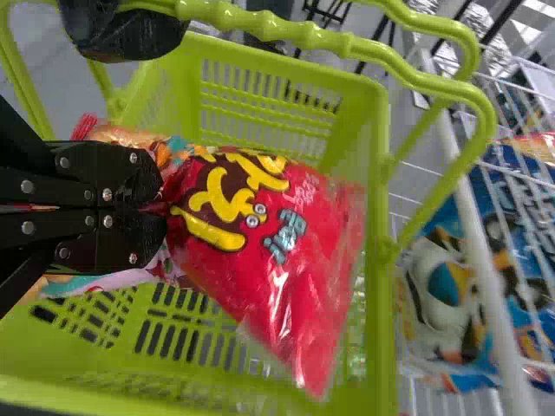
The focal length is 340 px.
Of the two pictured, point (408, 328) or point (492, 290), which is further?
point (408, 328)

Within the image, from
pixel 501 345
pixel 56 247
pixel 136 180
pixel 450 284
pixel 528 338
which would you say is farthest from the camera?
pixel 450 284

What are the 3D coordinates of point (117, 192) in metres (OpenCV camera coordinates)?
(-0.065, -0.005, 0.135)

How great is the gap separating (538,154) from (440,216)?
0.126 metres

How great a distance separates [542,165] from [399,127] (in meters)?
1.852

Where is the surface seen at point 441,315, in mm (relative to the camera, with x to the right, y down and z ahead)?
(185, 126, 391)

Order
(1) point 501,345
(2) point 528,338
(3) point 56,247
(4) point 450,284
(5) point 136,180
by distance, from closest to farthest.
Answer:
(3) point 56,247 → (5) point 136,180 → (1) point 501,345 → (2) point 528,338 → (4) point 450,284

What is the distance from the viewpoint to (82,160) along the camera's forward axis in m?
0.117

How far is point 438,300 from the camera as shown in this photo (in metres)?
0.401

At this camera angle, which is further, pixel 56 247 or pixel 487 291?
pixel 487 291

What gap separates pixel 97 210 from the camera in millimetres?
128

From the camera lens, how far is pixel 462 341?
14.41 inches

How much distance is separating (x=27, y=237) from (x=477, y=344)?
0.402 m

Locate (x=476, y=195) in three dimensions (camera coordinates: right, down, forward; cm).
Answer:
(23.4, -1.3, 40.8)

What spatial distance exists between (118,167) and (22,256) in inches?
1.82

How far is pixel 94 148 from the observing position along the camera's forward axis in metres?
0.122

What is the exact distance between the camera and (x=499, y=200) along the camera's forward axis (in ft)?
1.266

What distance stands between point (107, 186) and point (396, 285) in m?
0.426

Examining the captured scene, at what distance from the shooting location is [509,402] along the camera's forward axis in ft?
0.573

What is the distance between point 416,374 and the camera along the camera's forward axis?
1.438 ft

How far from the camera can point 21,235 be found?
9.3 centimetres

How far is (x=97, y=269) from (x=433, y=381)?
447 mm

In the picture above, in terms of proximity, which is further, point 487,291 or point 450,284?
point 450,284
